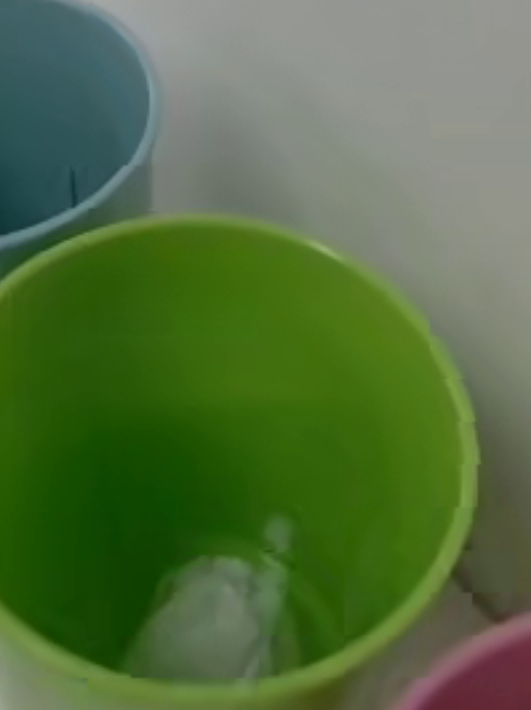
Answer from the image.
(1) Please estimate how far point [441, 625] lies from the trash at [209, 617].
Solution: Roughly 123 millimetres
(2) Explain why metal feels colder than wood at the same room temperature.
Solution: Metal conducts heat away from your skin faster than wood does.
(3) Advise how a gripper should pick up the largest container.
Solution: Pinch its rim with one finger inside and one outside, then lift it slowly while keeping it upright.
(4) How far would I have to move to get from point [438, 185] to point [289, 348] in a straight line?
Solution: Roughly 91 millimetres
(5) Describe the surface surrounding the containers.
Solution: It is a plain, pale grey or off-white surface.
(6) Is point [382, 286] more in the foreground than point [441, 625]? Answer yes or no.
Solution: Yes
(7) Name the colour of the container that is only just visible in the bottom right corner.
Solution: Pink
